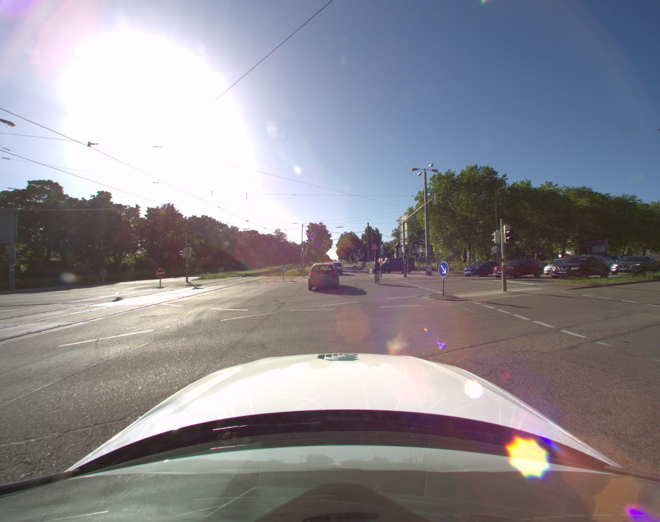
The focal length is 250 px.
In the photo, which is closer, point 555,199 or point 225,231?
point 555,199

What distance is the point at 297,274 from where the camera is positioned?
2818cm

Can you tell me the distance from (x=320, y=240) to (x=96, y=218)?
3151 centimetres

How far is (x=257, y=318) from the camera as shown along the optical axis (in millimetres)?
6717

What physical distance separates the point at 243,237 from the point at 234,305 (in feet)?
214

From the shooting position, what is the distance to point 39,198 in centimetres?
3157

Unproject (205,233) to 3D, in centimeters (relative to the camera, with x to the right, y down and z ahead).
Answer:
(-2721, -533, 5194)

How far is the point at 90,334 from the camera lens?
18.1 feet

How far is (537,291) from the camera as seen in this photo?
10.5 metres

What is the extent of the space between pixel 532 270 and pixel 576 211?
46.3 meters

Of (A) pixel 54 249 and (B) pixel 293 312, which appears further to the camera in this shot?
(A) pixel 54 249

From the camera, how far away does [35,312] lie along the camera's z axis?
8380 millimetres

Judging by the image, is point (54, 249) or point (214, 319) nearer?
point (214, 319)

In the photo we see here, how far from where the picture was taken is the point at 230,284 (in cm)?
1768

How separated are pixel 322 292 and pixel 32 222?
1673 inches

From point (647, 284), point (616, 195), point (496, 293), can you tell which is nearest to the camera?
point (496, 293)

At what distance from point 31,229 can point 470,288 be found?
48.5 m

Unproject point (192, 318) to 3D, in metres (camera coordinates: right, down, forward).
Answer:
(-3.97, 1.62, 6.90)

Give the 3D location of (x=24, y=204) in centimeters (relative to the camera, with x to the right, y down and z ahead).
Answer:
(-3805, -661, 3026)

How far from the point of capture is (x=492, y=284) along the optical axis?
14.4m

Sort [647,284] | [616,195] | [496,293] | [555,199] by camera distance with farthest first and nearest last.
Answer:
[616,195] > [555,199] > [647,284] > [496,293]

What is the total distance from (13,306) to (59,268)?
135 feet

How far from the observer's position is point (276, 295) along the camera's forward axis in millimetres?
11148
